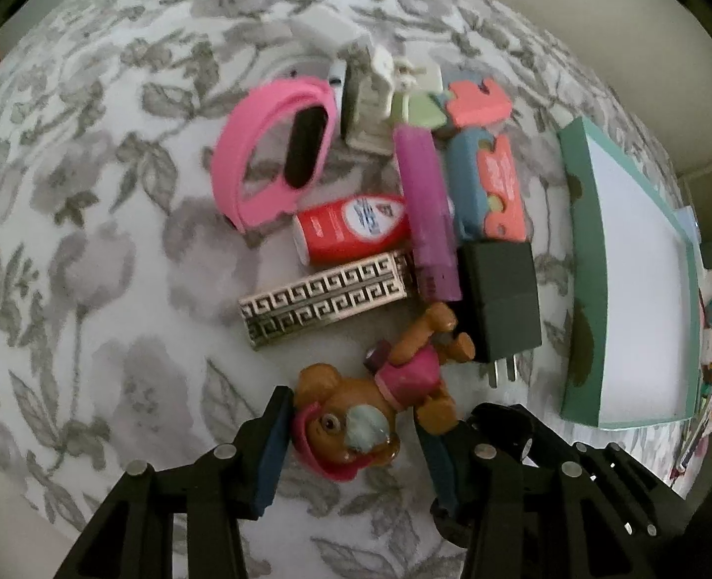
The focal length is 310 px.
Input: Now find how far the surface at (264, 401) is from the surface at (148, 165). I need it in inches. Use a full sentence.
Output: From the surface at (148, 165) to the surface at (264, 401) it is 5.3 in.
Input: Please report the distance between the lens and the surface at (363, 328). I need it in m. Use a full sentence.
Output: The depth of the surface at (363, 328) is 0.134 m.
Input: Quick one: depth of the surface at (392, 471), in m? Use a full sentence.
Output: From the lens, the surface at (392, 471) is about 0.124 m away.
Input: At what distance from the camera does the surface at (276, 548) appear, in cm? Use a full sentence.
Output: In this image, the depth of the surface at (276, 548) is roughly 10.4 cm.
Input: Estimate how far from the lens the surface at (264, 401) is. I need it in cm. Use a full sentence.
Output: From the lens, the surface at (264, 401) is about 11.9 cm away.
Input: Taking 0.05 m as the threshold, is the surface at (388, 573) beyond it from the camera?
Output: yep
